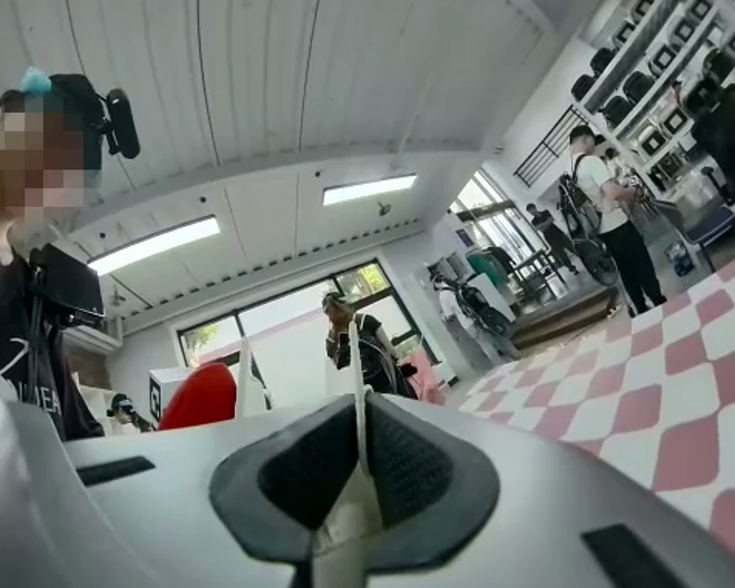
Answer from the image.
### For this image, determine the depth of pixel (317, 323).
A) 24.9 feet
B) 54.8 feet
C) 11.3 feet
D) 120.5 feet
C

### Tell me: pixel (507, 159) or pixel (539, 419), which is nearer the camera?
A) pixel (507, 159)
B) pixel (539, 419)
B

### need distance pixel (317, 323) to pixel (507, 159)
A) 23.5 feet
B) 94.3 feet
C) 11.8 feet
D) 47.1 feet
A

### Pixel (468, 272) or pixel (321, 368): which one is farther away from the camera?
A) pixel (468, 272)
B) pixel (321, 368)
A

